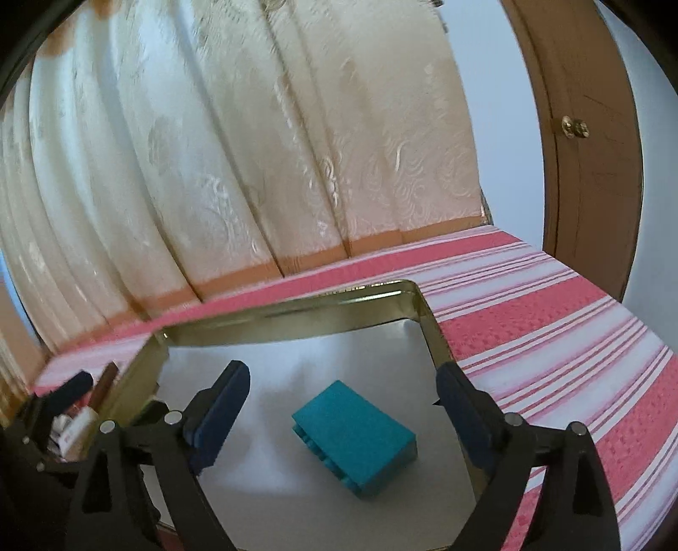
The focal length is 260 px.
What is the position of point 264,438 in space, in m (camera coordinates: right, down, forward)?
(-0.056, 0.107, 0.162)

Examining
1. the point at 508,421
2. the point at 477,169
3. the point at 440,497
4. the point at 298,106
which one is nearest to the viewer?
the point at 508,421

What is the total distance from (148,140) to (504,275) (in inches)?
20.76

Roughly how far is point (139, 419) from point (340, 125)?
0.357m

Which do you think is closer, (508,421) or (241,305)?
(508,421)

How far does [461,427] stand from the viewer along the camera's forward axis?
0.257ft

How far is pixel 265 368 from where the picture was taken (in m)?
0.227

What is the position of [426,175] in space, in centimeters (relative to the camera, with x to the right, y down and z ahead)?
(12.8, -17.5, 35.1)

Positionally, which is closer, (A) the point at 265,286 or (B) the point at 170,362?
(B) the point at 170,362

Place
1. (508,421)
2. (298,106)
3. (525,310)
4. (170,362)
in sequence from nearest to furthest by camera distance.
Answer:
(508,421)
(525,310)
(170,362)
(298,106)

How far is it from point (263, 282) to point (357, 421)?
31.6cm

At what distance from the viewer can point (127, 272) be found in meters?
0.361

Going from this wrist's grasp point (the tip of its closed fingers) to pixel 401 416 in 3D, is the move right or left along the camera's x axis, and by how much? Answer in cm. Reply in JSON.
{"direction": "right", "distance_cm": 3.8}

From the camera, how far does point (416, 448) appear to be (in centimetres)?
12.0

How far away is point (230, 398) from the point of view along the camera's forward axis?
0.286ft

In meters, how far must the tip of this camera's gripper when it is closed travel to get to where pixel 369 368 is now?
0.079

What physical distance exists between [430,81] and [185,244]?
442 mm

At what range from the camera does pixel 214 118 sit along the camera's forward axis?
10.53 inches

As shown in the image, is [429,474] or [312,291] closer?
[429,474]

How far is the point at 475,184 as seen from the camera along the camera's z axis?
36.3 centimetres

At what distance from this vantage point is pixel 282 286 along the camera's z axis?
37.9 cm

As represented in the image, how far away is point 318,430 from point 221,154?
1.123 feet

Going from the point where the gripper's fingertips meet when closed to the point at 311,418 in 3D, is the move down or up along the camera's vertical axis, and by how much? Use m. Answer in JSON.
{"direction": "down", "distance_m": 0.036}

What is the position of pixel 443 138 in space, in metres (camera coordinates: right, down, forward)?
(0.151, -0.226, 0.316)

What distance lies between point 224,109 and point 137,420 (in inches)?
14.85

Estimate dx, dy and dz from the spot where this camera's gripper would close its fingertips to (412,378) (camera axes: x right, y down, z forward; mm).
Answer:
(51, 28, 51)

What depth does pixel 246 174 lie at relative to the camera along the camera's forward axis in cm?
32.7
